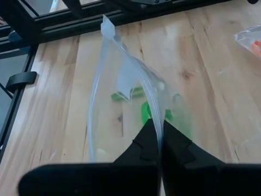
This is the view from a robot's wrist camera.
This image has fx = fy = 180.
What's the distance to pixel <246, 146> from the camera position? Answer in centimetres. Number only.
19.3
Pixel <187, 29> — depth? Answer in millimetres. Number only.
312
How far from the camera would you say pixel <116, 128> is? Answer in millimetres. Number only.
248
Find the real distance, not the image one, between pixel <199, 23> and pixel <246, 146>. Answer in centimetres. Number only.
22.5
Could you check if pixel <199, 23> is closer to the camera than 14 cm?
no
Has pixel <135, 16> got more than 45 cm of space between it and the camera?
no
